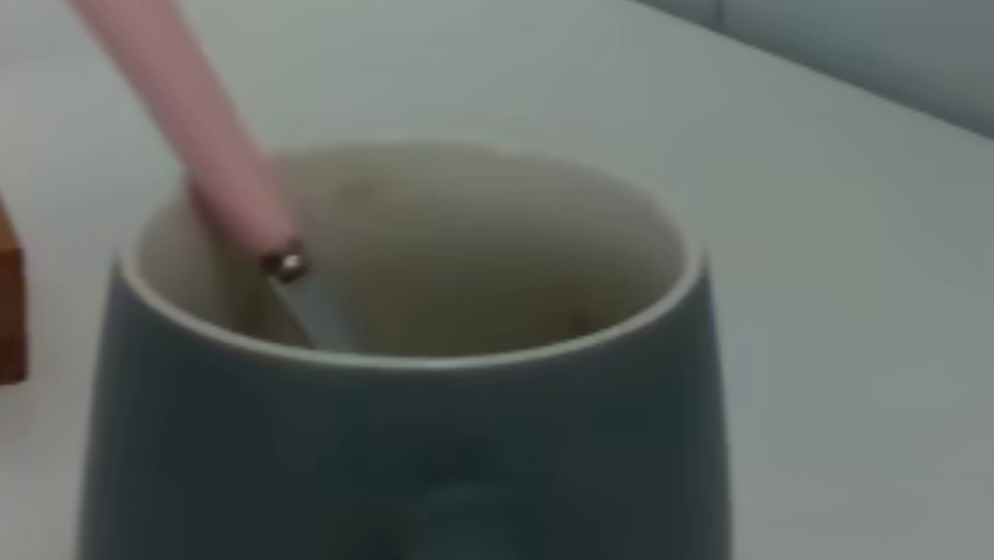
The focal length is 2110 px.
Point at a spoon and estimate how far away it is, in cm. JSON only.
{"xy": [166, 64], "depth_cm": 29.6}
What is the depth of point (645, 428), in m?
0.26
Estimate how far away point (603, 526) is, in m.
0.26
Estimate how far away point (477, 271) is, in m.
0.32
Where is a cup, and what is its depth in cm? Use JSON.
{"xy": [400, 526], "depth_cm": 24.9}
